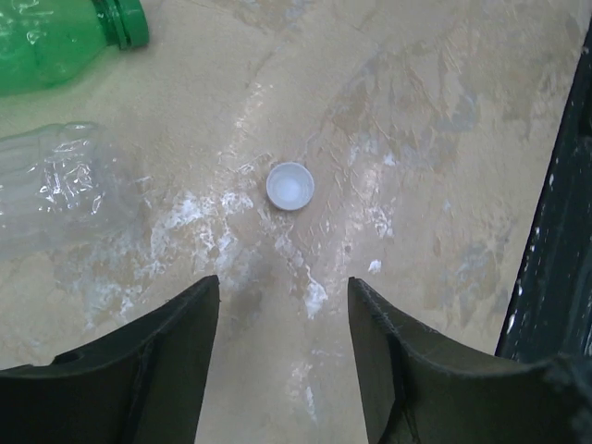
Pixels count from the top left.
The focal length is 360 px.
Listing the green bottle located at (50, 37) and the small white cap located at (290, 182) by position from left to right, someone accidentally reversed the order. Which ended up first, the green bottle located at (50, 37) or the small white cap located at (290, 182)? The small white cap.
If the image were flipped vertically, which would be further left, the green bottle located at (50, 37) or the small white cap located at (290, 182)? The green bottle.
